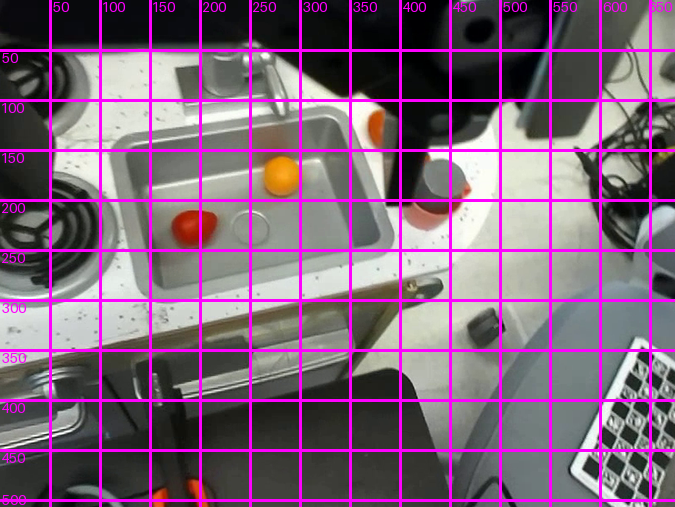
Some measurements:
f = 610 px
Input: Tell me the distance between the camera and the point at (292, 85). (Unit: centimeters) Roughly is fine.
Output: 66 cm
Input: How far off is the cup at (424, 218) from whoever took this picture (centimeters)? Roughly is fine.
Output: 62 cm
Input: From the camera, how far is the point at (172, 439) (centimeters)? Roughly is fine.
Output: 34 cm
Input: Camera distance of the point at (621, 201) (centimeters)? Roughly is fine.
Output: 146 cm
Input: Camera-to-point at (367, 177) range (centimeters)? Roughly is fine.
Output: 63 cm
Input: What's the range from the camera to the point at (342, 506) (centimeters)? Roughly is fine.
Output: 37 cm
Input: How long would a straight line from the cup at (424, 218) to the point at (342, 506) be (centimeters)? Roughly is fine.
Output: 33 cm
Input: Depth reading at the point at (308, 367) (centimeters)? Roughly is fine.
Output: 69 cm
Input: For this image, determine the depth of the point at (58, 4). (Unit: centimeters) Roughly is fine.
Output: 9 cm
